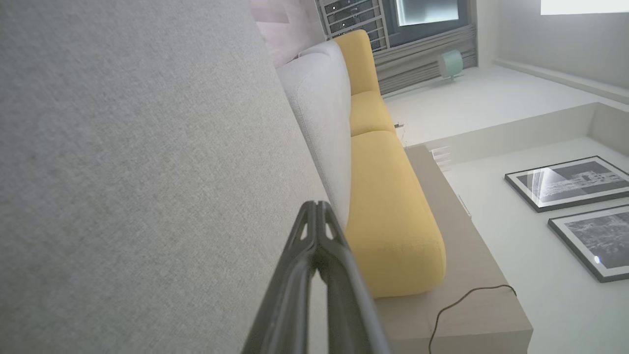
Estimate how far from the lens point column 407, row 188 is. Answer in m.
~1.050 m.
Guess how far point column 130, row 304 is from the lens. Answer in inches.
~5.2 in.
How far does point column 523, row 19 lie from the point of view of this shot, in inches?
~107.0 in.
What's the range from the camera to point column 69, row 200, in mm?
~114 mm.
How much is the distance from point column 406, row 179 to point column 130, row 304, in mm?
~1125 mm.
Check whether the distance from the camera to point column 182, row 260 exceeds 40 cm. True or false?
False.
